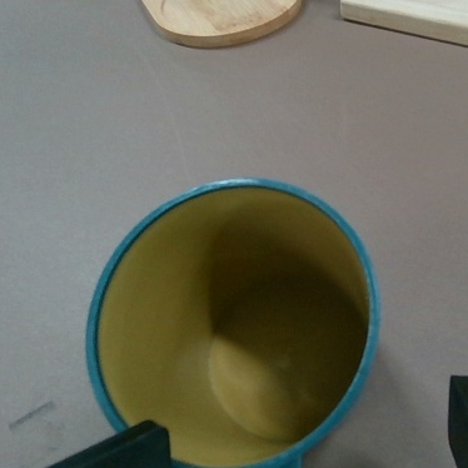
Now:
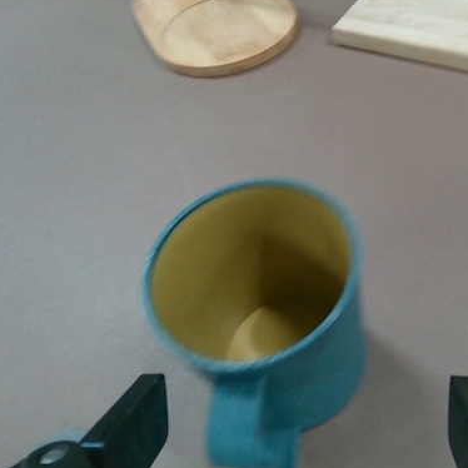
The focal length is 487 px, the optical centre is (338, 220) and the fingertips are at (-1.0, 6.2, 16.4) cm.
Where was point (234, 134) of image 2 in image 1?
[233, 105]
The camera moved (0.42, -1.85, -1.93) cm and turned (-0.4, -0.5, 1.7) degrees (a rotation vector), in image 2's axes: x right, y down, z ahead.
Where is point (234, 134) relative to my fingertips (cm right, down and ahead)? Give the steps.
Match in image 1: (233, 105)
Lens distortion: small
With the camera's turn undone = (233, 105) rotated by (0.4, 0.5, -1.7) degrees = (234, 105)
Parallax in y = 105 - 134 = -29 px
Pixels from centre = 105 - 220 = -115 px
Depth = (focal length * move down - pixels from centre * move ahead) / parallax = (487 * (-1.85) - (-115) * (-1.93)) / (-29) = (-900.95 - 221.95) / (-29) = -1122.9 / (-29) = 38.7 cm
Right of the camera = (x - centre x) * depth / focal length = (234 - 338) * 38.7 / 487 = -8.3 cm
Down from the camera = (y - centre y) * depth / focal length = (134 - 220) * 38.7 / 487 = -6.8 cm
Offset = (right, down, depth) - fingertips = (-8.3, -6.8, 38.7) - (-1.0, 6.2, 16.4) = (-7.3, -13.0, 22.3) cm
Would closing now pinch that exact spot? no
